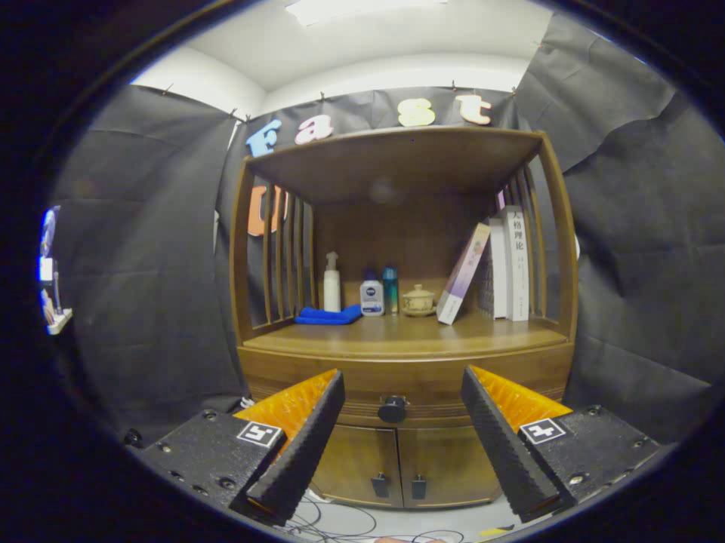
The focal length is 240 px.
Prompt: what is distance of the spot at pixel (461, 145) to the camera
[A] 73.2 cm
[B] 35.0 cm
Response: B

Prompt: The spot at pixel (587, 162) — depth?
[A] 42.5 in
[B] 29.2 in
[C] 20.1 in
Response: C

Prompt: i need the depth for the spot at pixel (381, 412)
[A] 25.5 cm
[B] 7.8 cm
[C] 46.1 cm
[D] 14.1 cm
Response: A

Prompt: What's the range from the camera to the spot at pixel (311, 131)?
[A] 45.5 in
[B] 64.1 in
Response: A

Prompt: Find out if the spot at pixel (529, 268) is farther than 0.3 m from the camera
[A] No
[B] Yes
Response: B

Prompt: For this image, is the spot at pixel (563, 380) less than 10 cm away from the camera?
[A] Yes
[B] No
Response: B

